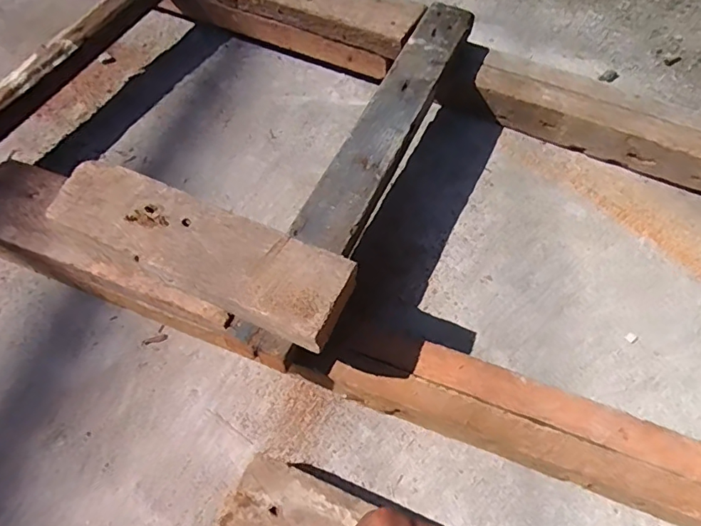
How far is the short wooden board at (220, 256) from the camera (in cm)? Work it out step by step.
Endpoints: (61, 187), (341, 313)
True size ≈ 27.7 cm
Size in pixels = sqrt((341 - 61)^2 + (313 - 187)^2) = 307 px
Focal length ≈ 500 px
Depth = focal length * true size / size in pixels = 500 * 27.7 / 307 = 45.1 cm
